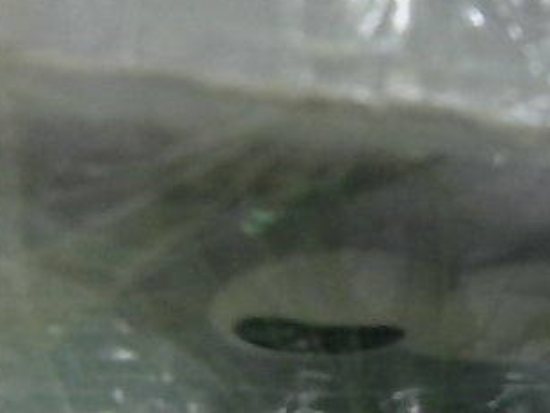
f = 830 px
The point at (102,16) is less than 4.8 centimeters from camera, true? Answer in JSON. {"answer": false}
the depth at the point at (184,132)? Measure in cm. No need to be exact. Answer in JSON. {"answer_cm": 12}
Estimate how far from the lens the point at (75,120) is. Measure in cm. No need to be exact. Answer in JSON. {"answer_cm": 12}
